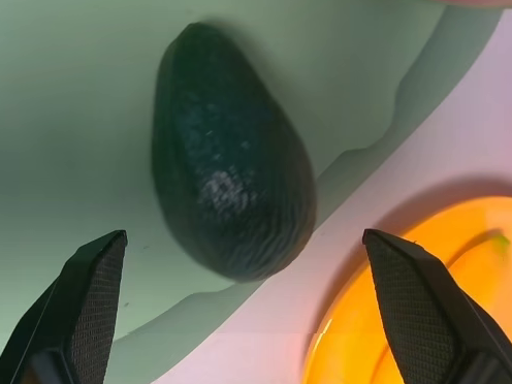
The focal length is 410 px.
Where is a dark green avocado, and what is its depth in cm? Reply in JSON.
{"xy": [234, 181], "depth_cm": 13.6}
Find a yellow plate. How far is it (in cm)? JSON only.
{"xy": [489, 240], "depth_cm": 22.9}
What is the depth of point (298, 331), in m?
0.227
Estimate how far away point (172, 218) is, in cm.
15.7
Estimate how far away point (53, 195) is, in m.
0.170
